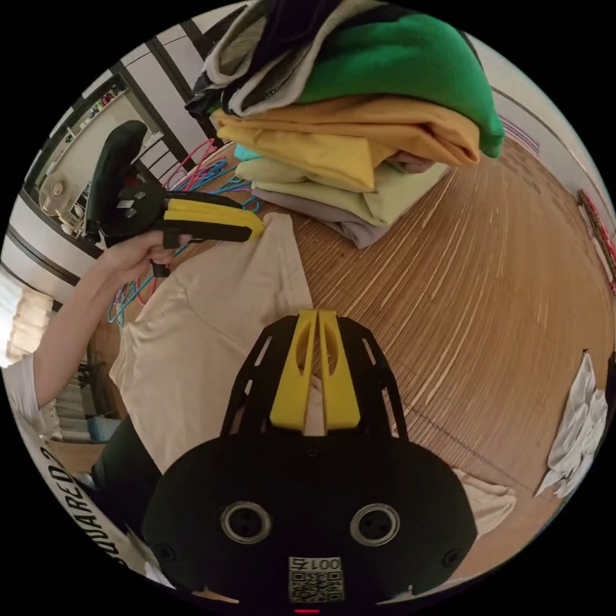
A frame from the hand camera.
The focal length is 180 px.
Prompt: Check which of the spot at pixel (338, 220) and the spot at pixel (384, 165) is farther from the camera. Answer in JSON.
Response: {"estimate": "spot at pixel (338, 220)"}

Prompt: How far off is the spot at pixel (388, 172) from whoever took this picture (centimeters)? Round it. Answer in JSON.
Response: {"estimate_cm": 12}

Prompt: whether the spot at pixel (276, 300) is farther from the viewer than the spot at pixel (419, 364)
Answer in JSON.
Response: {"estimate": true}

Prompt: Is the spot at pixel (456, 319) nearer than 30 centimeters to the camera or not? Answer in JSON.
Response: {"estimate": true}

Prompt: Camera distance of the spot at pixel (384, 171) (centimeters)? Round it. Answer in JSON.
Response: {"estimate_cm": 12}

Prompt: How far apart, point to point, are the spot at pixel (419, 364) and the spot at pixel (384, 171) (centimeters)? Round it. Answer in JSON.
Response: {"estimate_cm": 17}

